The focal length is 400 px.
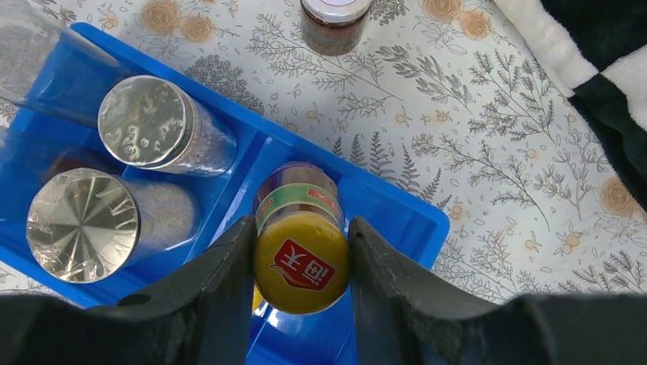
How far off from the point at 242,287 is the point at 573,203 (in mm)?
402

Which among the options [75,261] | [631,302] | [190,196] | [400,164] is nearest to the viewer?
[631,302]

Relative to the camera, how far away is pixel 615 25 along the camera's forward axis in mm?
305

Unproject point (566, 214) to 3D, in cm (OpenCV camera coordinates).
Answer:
(24.0, 3.2, 40.5)

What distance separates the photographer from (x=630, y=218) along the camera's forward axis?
0.407 meters

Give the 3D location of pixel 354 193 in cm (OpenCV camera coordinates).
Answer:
(2.9, 1.0, 39.1)

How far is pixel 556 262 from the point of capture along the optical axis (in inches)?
15.88

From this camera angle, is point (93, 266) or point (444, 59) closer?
point (93, 266)

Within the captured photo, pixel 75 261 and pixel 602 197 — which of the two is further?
pixel 602 197

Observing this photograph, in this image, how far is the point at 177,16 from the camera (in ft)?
1.309

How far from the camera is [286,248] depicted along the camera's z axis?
127mm

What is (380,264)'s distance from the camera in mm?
95

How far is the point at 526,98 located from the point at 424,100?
10.2cm

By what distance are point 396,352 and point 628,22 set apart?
345 millimetres

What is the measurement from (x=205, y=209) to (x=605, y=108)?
0.375m

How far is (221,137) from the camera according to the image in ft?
1.067

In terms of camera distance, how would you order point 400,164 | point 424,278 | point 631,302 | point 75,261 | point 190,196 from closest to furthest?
point 631,302 < point 424,278 < point 75,261 < point 190,196 < point 400,164

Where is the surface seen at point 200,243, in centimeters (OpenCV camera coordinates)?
(-12.1, 6.0, 38.8)

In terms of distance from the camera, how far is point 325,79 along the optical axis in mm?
402

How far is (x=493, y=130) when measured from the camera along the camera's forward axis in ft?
1.330

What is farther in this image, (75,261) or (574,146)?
(574,146)

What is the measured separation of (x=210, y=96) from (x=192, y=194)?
0.114 meters

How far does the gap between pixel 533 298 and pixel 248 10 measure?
422mm
